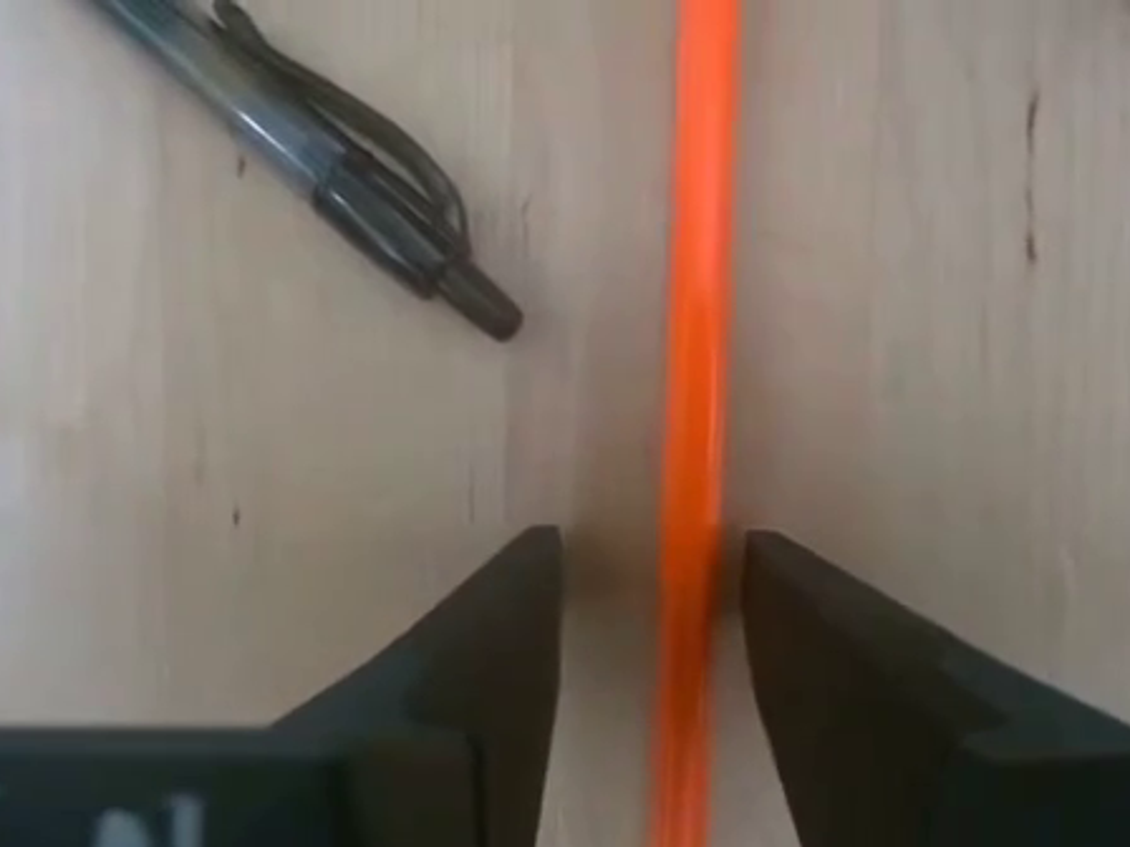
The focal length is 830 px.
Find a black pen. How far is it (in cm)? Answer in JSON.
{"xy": [314, 165], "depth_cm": 8.2}
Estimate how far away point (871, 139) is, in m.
0.083
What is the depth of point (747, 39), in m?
0.085
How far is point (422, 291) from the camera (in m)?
0.083
